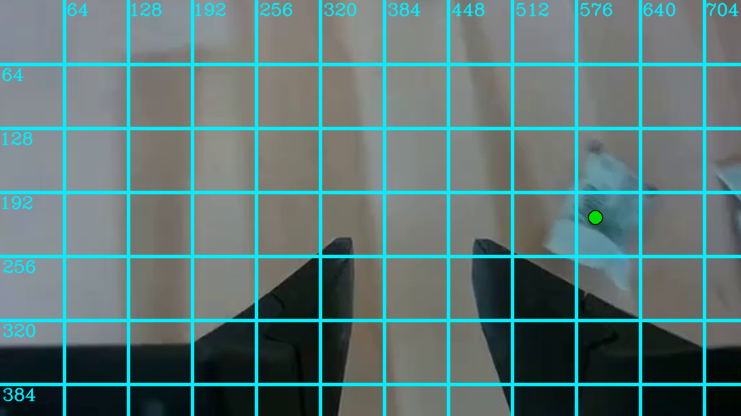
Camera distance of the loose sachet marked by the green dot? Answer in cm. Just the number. 15.0
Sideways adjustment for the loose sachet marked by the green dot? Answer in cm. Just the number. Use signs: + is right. +6.7
